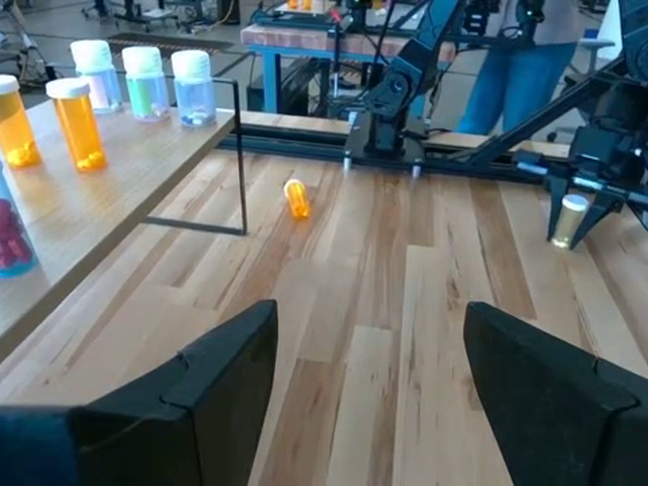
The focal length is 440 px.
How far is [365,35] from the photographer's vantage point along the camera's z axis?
1.567m

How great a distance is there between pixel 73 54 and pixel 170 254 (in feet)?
0.709

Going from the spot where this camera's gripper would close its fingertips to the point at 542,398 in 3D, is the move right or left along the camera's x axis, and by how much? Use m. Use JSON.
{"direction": "right", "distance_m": 0.023}

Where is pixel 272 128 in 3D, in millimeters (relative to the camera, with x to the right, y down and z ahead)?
(-91, -201, 776)

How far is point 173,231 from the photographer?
53.6cm

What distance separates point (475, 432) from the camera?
326 millimetres

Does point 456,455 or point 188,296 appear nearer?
point 456,455

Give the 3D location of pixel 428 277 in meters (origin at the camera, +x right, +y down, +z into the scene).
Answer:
(0.115, 0.038, 0.477)

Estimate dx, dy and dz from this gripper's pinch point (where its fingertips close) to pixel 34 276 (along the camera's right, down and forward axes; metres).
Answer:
(-0.171, -0.002, 0.132)

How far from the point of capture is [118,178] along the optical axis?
332 mm

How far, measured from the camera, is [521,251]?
1.706ft

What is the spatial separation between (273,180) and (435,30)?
0.310 metres

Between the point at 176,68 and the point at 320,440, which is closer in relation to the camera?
the point at 320,440

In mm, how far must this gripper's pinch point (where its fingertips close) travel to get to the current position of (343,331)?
308

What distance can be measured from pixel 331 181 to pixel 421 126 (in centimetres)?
18.6

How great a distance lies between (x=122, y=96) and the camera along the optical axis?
0.480 metres

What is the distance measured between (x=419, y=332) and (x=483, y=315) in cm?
32.7

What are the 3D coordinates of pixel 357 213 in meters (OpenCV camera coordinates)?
(0.044, -0.038, 0.580)

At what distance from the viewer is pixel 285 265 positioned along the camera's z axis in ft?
1.604

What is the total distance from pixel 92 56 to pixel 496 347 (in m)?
0.455

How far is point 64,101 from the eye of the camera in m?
0.307

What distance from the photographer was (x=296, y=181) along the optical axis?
0.597 metres

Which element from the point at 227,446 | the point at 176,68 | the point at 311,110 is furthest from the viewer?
the point at 311,110

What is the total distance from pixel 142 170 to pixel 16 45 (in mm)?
4338

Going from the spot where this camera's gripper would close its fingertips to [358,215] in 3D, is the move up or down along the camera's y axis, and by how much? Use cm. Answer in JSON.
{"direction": "up", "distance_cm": 5.6}

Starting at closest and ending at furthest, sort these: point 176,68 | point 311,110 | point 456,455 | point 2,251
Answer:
point 2,251 → point 456,455 → point 176,68 → point 311,110

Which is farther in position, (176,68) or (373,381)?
(176,68)
